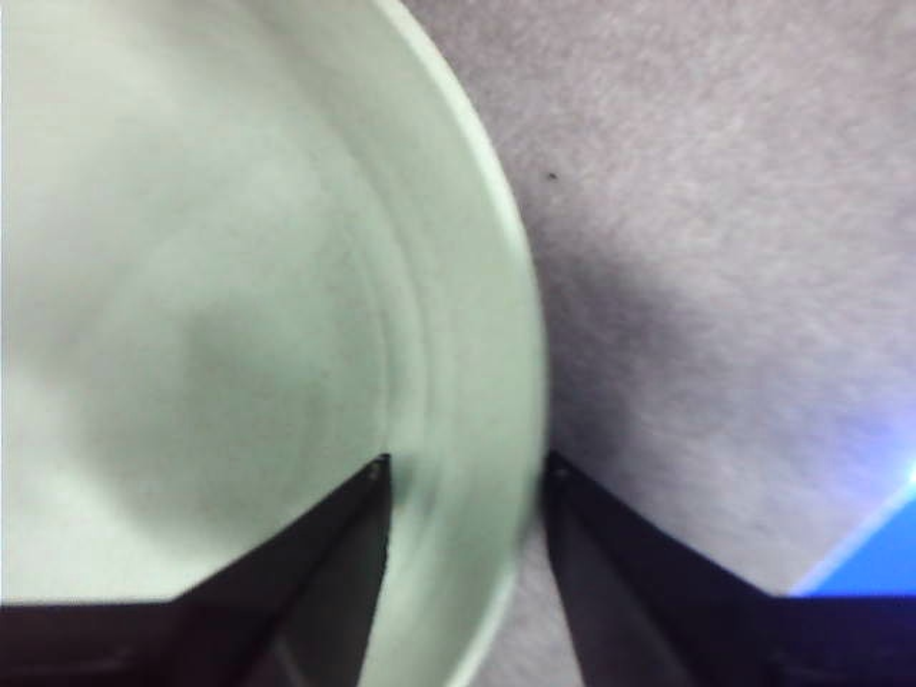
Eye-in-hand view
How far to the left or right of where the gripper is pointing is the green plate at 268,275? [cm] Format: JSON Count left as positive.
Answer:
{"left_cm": 4.1}
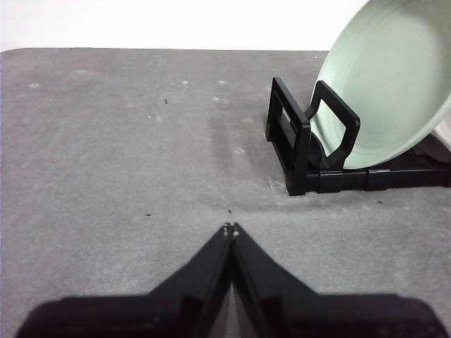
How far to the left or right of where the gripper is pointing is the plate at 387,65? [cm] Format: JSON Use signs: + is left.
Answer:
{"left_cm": -16.5}
